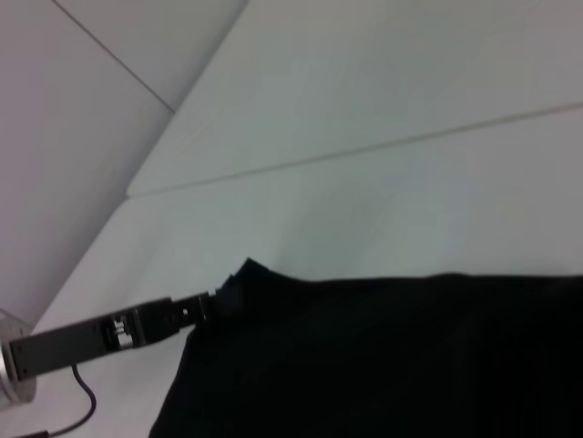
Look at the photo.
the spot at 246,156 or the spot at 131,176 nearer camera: The spot at 246,156.
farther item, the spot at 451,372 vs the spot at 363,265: The spot at 363,265.
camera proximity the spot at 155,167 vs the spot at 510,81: The spot at 510,81.
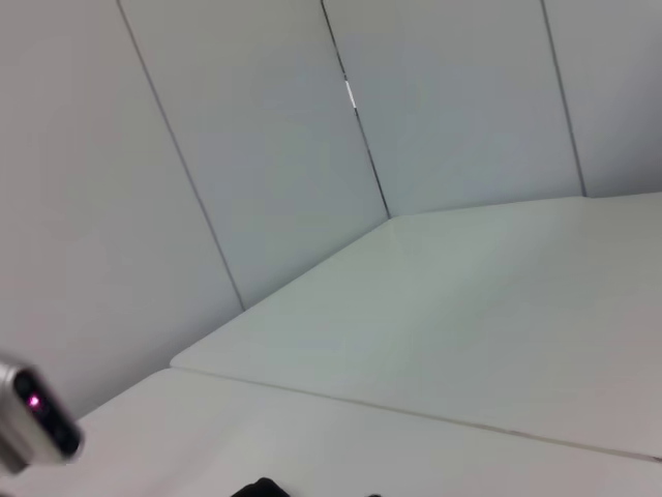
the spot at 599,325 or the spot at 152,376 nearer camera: The spot at 599,325.
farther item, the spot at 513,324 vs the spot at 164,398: The spot at 164,398.
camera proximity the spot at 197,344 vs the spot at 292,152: The spot at 197,344.
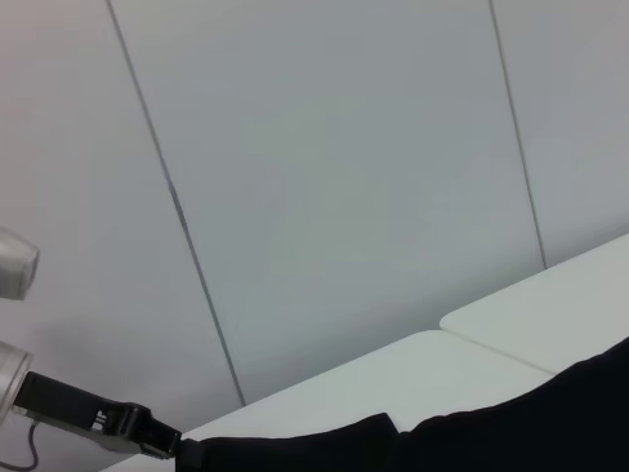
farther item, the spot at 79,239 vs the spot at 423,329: The spot at 423,329.
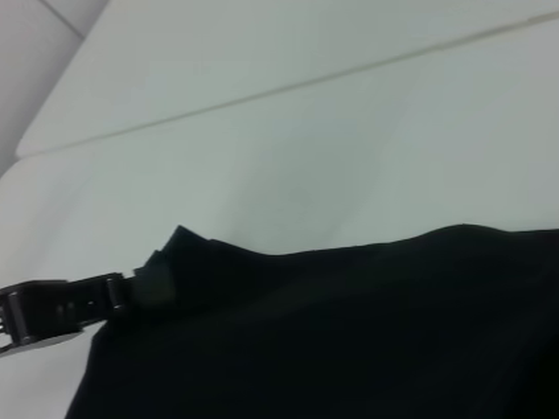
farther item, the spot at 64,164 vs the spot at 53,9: The spot at 53,9.
